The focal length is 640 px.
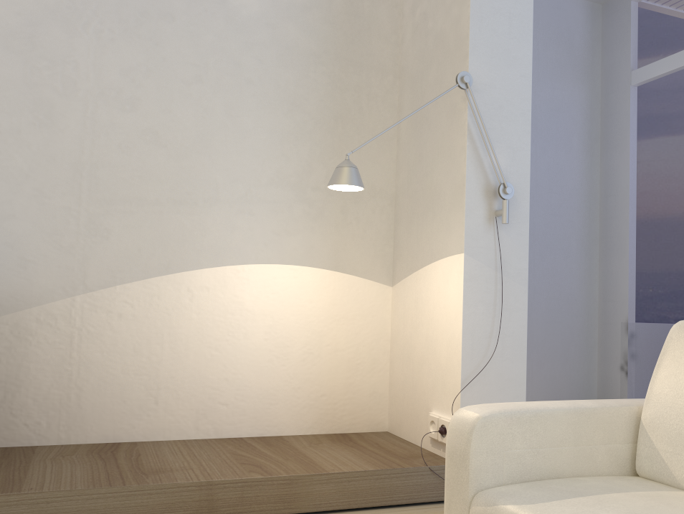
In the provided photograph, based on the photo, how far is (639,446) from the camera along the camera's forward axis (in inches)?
73.8

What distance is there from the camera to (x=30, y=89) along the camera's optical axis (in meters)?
2.87

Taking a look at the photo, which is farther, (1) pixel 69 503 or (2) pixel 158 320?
(2) pixel 158 320

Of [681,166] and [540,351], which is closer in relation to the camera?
[540,351]

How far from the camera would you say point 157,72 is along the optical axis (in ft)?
10.1

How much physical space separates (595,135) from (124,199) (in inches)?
167

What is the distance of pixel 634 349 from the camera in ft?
17.2

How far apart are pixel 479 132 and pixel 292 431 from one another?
5.68 feet

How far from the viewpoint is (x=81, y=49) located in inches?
116

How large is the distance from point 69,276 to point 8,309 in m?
0.29

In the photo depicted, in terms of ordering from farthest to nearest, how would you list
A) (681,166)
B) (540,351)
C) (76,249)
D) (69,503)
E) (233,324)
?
(681,166) → (540,351) → (233,324) → (76,249) → (69,503)

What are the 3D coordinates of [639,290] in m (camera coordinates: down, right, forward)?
(0.43, 3.85, 8.28)

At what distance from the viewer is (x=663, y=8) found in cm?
555

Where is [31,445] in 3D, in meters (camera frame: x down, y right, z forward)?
(0.83, -1.37, 2.79)

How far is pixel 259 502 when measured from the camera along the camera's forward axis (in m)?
2.44

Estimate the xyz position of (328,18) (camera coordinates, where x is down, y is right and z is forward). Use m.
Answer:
(-1.28, -0.07, 3.43)

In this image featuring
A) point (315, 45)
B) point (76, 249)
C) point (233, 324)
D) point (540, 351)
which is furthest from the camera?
point (540, 351)

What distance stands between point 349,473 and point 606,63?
460 centimetres

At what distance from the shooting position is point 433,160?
10.3 ft

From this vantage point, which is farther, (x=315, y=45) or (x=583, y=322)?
(x=583, y=322)

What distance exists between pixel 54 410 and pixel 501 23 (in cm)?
270

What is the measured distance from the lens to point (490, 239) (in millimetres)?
2898

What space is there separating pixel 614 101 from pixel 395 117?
2888 mm
